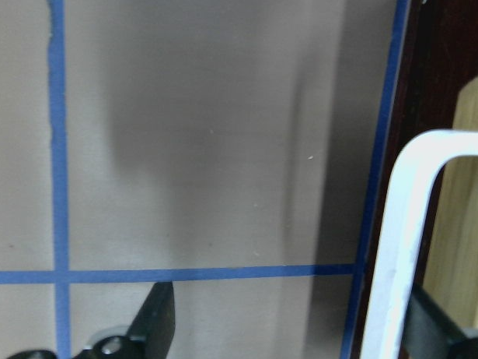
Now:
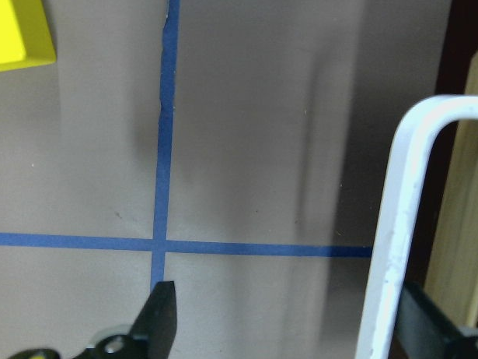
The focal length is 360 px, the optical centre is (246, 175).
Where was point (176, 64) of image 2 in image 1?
[66, 84]
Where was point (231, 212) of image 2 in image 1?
[139, 237]
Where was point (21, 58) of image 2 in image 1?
out of view
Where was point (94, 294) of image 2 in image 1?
out of view
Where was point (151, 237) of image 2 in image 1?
[51, 268]
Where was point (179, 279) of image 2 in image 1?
[86, 312]
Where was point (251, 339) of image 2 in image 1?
out of view
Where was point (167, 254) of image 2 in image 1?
[71, 285]
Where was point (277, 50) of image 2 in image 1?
[177, 67]
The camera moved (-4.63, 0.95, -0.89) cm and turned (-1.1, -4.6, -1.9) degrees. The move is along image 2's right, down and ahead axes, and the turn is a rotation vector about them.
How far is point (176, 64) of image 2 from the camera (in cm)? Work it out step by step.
Match in image 1: (66, 84)
Lens distortion: small
Without the rotation = (66, 84) rotated by (1.1, 4.6, 1.9) degrees = (103, 75)
Parallax in x = 103 - 176 = -73 px
Pixels from centre = 103 - 246 = -143 px
Depth = (focal length * move right - pixels from centre * move ahead) / parallax = (360 * (-4.63) - (-143) * (-0.89)) / (-73) = (-1666.8 - 127.27) / (-73) = -1794.07 / (-73) = 24.6 cm
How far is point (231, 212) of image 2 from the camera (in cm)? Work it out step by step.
Match in image 1: (139, 237)
Lens distortion: small
Without the rotation = (139, 237) rotated by (1.1, 4.6, 1.9) degrees = (168, 226)
Parallax in x = 168 - 231 = -63 px
Pixels from centre = 168 - 246 = -78 px
Depth = (focal length * move right - pixels from centre * move ahead) / parallax = (360 * (-4.63) - (-78) * (-0.89)) / (-63) = (-1666.8 - 69.42) / (-63) = -1736.22 / (-63) = 27.6 cm
